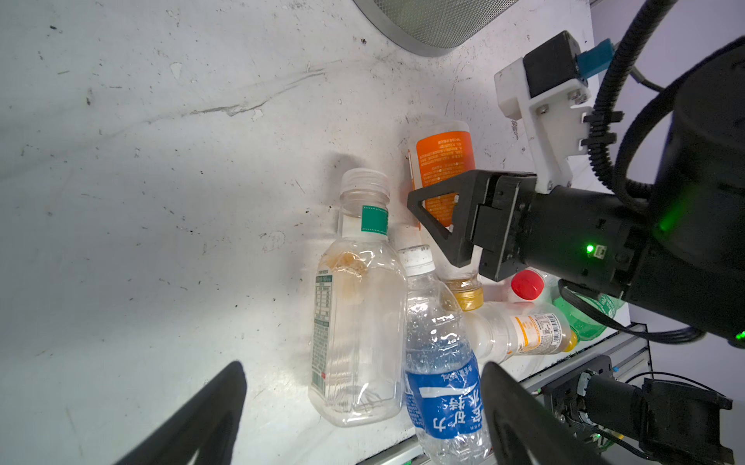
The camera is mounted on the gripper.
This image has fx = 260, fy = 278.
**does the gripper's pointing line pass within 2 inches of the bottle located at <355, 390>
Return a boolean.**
false

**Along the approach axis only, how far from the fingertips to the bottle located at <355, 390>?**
~4.3 centimetres

